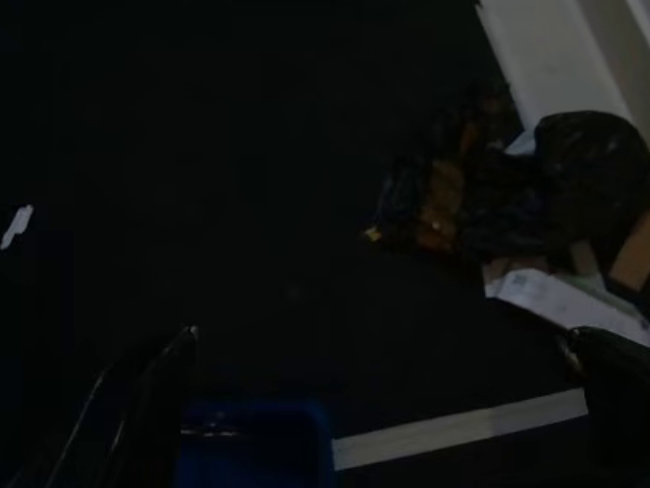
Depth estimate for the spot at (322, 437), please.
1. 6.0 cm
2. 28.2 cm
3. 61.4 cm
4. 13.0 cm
3

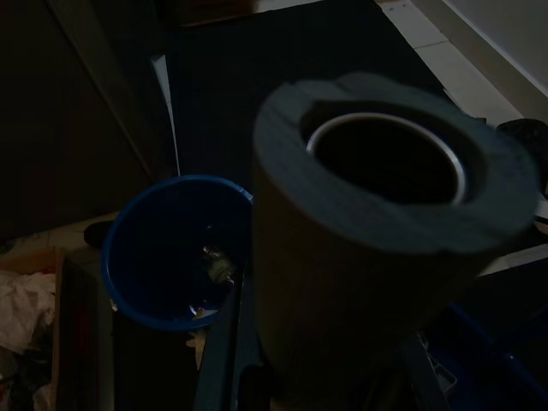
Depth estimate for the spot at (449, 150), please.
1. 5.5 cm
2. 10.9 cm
1

